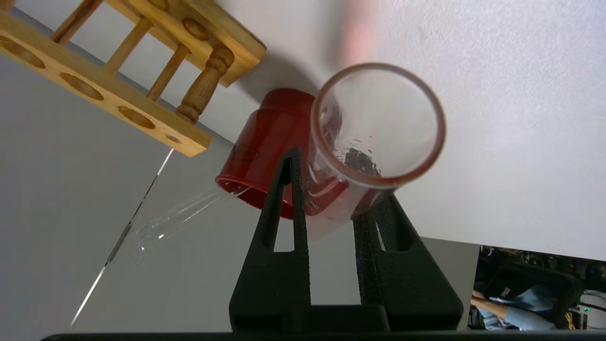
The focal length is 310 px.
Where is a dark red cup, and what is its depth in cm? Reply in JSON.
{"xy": [274, 133], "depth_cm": 22.9}
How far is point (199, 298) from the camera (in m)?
0.399
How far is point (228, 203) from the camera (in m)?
0.427
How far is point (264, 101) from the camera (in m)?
0.258
